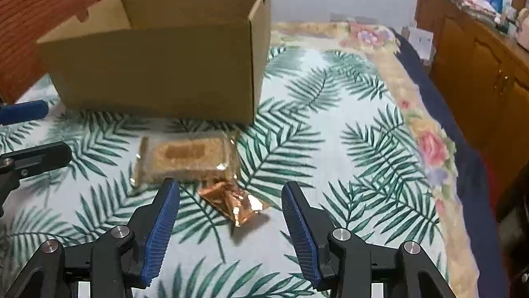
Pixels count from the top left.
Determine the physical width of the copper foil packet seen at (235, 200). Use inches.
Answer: 1.1 inches.
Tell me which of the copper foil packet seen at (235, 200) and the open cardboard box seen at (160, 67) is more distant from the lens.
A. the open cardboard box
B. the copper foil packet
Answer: A.
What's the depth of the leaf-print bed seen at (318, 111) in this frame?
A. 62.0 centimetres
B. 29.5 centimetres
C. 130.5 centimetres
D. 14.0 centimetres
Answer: B.
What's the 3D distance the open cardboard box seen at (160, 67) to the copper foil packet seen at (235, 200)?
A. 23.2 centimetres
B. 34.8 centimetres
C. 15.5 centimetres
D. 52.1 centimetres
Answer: C.
